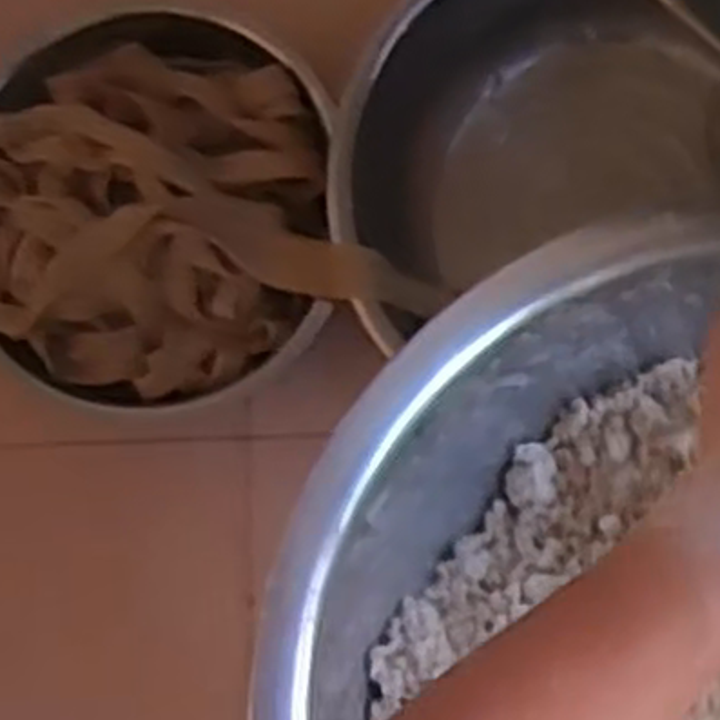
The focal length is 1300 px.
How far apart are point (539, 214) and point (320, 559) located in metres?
0.909

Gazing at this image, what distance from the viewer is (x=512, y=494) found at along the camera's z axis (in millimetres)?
691

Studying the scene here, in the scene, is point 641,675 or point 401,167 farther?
point 401,167

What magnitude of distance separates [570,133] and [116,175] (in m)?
0.483

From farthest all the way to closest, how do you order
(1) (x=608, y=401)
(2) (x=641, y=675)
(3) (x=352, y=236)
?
(3) (x=352, y=236), (1) (x=608, y=401), (2) (x=641, y=675)

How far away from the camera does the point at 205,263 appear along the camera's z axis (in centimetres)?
136.9

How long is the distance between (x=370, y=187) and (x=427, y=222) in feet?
0.264

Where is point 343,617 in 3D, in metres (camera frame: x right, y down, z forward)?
(-0.008, 0.123, 0.617)

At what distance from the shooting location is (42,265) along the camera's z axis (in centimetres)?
137.1

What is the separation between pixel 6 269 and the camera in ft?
4.584

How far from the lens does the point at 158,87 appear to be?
1.391 m

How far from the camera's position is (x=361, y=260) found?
4.272 ft

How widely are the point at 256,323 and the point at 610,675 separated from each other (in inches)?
40.40

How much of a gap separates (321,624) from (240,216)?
80.7cm

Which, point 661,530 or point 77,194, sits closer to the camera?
point 661,530

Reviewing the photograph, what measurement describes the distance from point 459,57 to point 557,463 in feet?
2.514

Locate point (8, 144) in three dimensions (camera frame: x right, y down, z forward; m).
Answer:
(-0.363, -0.221, 1.425)

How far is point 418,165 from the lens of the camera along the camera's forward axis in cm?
135.8

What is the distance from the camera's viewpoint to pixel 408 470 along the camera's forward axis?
0.633m

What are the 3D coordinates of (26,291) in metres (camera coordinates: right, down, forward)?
(-0.338, -0.068, 1.382)

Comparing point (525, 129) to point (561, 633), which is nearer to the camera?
point (561, 633)

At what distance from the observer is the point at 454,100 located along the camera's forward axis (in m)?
1.373

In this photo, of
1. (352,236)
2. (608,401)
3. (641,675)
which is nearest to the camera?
(641,675)
